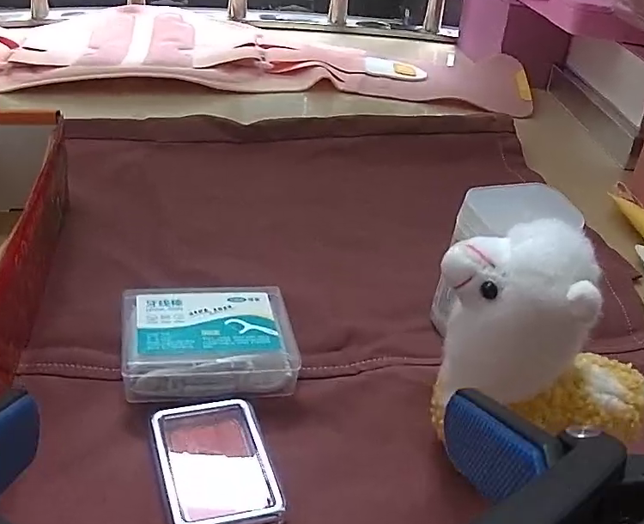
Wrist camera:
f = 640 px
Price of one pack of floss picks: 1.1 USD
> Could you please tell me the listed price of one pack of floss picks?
1.1 USD
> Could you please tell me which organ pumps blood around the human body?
The heart
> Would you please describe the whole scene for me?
A gripper reaches over a tabletop covered with a cloth, where a plush animal toy sits on the right near a translucent container. A clear box with a printed label and a shiny rectangular case lie closer to the left, beside the edge of an open box. Pink items and metal bars can be seen in the background.
> Which one's further back, the spot at pixel (640, 282) or the spot at pixel (540, 47)? Reply in plain English.
The spot at pixel (540, 47) is farther.
> Which one's further back, the maroon cloth at (292, 210) or the spot at pixel (249, 461)? Reply in plain English.
Farther: the maroon cloth at (292, 210)
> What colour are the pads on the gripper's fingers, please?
The pads on the gripper's fingers are blue.
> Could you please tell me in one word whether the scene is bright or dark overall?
Bright
